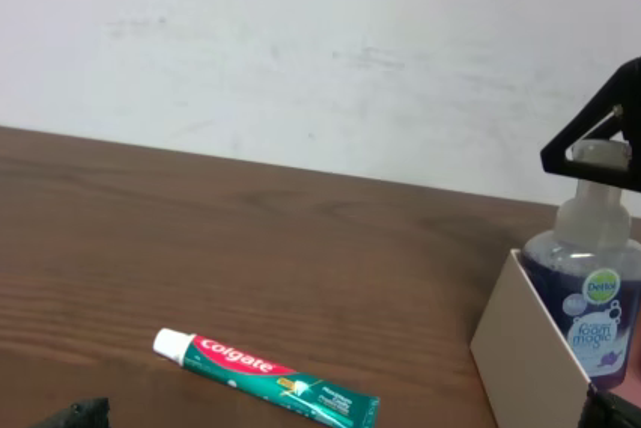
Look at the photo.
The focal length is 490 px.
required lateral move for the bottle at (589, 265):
Right
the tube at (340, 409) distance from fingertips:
21.1 cm
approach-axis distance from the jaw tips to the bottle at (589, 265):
18.6 cm
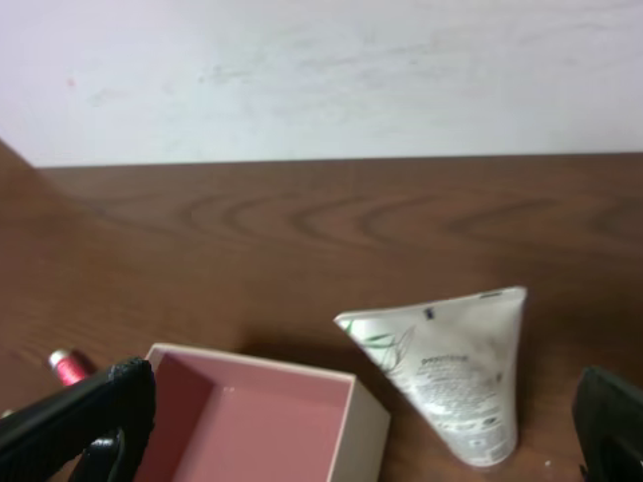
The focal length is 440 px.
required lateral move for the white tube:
Right
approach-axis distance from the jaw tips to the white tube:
7.7 cm
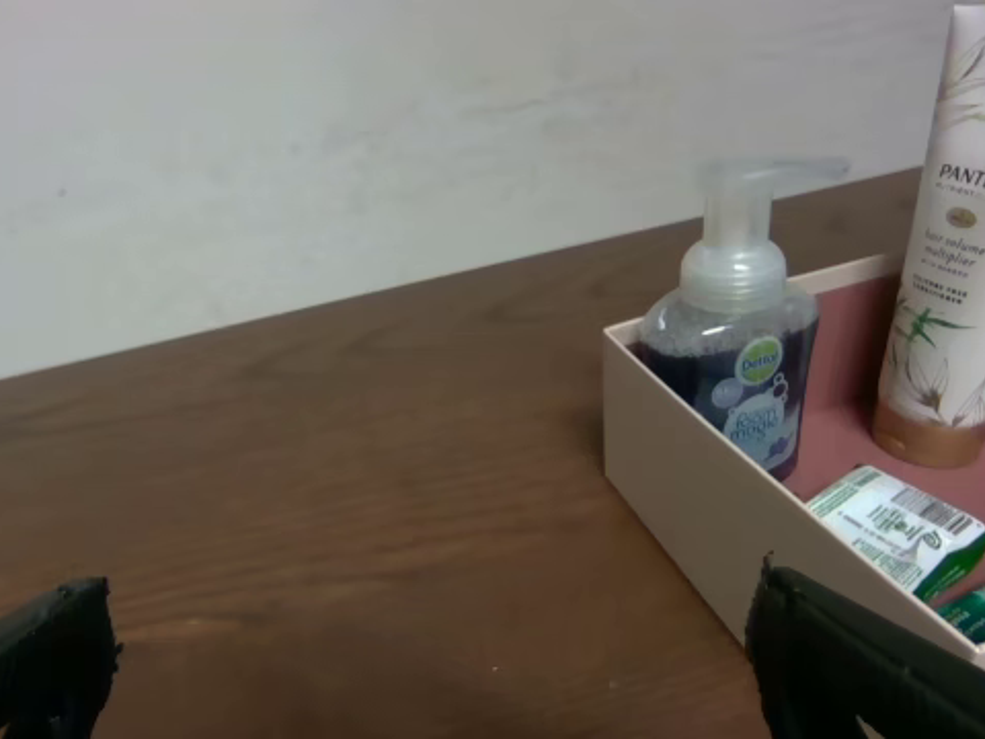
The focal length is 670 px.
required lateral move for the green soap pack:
Right
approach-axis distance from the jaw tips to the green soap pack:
13.5 cm
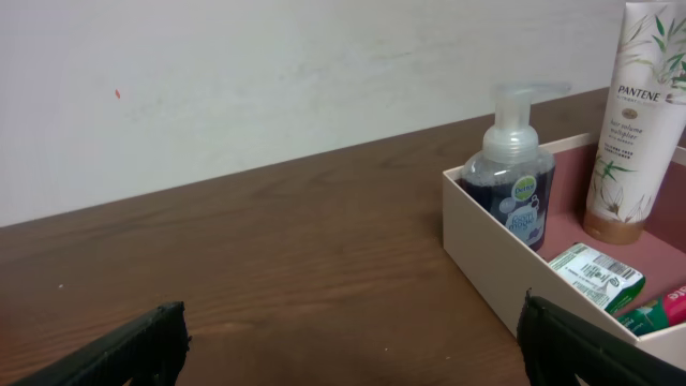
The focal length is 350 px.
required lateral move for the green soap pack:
Right
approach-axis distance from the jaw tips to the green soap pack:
13.4 cm
